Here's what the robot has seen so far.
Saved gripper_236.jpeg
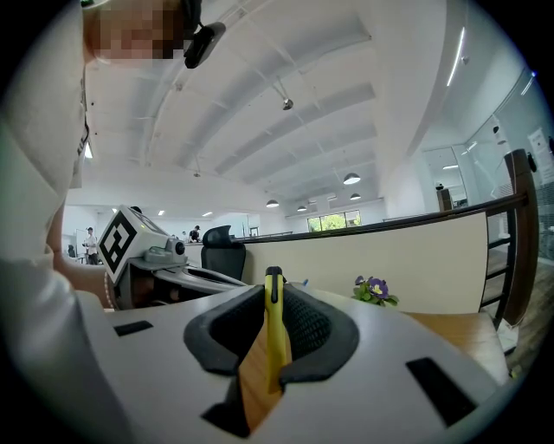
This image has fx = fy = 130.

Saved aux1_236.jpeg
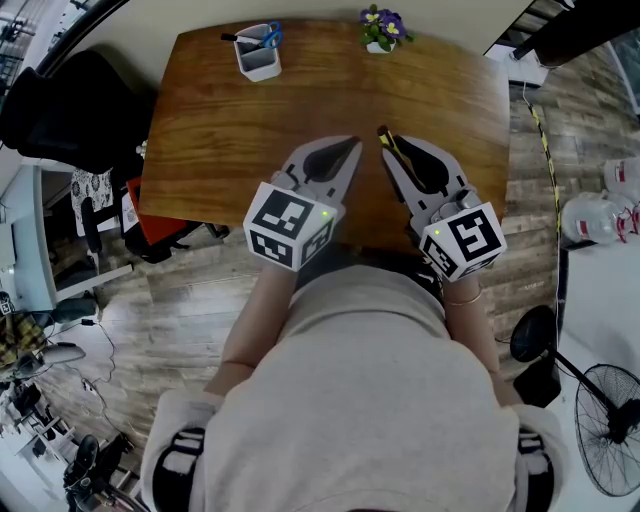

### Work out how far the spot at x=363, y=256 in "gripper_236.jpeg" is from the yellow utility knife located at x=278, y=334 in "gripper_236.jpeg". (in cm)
roughly 62 cm

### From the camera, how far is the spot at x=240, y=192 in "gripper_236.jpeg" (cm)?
roughly 543 cm

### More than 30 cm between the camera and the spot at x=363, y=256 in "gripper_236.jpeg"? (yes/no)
yes

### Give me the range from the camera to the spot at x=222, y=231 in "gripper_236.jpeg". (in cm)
roughly 96 cm

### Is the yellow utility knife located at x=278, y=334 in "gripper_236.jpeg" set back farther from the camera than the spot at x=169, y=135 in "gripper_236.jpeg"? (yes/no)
no

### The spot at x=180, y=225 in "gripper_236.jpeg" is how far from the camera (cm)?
roughly 460 cm

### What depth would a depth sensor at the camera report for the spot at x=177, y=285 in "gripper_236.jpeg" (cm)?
roughly 10 cm

